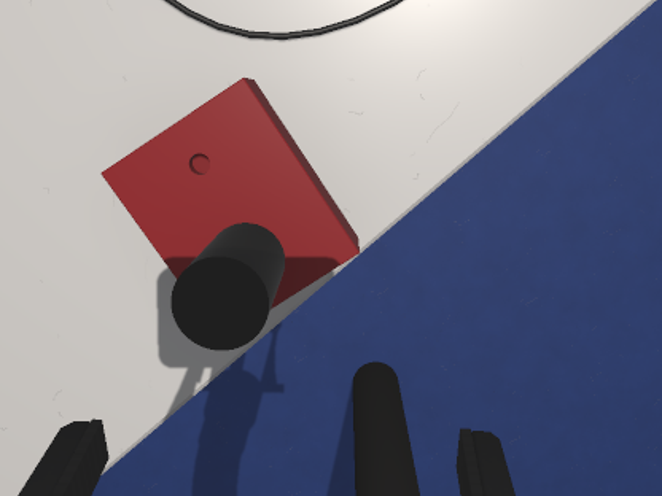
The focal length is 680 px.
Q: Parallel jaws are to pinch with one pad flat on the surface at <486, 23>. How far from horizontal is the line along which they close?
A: 90°.
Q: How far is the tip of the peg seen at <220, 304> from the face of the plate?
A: 6 cm.
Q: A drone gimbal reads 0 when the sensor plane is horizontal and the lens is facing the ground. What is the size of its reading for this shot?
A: 12°.
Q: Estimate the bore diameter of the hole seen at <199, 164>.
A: 1 cm.
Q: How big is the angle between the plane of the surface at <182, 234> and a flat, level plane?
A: 0°.
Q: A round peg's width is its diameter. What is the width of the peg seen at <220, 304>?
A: 3 cm.
